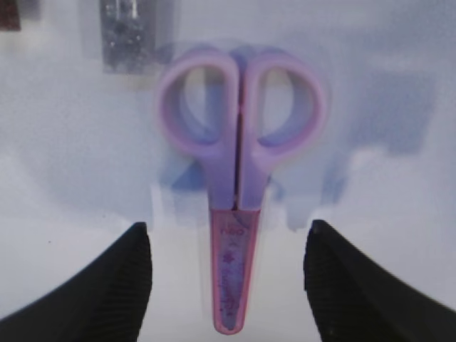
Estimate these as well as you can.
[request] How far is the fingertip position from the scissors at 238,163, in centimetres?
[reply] 2.4 cm
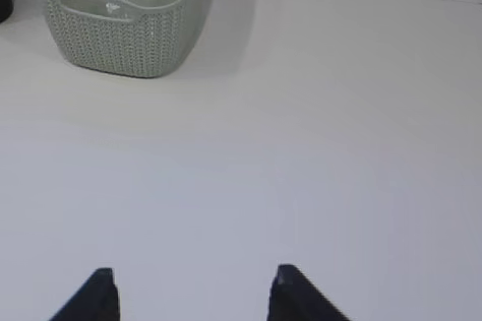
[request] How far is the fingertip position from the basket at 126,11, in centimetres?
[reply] 37.9 cm
